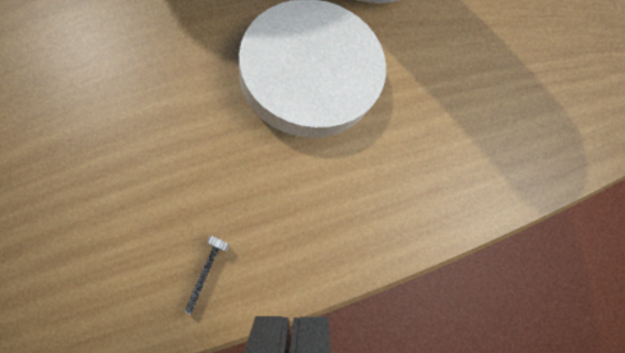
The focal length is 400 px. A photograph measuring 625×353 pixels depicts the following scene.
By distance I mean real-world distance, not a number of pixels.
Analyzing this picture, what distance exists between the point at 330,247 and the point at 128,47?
0.351ft

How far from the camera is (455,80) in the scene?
0.161m

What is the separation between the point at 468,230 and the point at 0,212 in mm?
177

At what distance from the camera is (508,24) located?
0.577 feet

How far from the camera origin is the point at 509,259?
34.15 inches

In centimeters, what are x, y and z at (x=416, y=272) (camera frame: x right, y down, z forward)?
(3.7, 3.4, 13.8)

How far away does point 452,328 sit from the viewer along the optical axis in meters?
0.804

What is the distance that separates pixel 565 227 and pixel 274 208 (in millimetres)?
1053

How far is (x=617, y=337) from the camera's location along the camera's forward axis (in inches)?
34.82

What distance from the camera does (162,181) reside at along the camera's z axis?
130 mm

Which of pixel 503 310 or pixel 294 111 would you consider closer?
pixel 294 111

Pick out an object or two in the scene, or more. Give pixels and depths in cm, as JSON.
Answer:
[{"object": "cap", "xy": [310, 68], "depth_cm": 13.6}, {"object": "bolt", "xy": [205, 272], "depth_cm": 12.2}]

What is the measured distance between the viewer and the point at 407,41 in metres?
0.160

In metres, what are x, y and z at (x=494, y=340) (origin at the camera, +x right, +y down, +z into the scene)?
(0.422, 0.382, 0.814)

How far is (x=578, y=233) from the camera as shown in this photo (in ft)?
3.038

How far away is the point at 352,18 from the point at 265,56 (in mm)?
38
